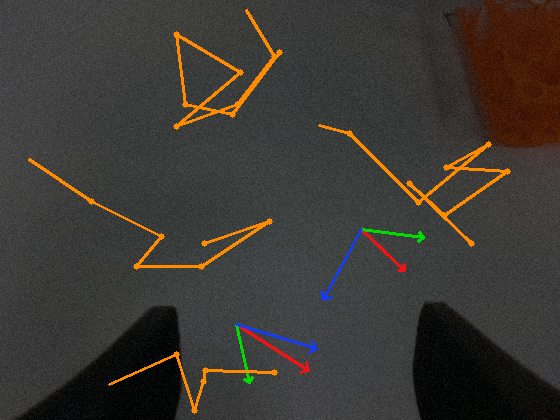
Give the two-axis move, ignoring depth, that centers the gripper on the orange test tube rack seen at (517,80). right 7.3 inches, up 0.2 inches
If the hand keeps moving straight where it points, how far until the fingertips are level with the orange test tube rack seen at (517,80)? 13.2 inches
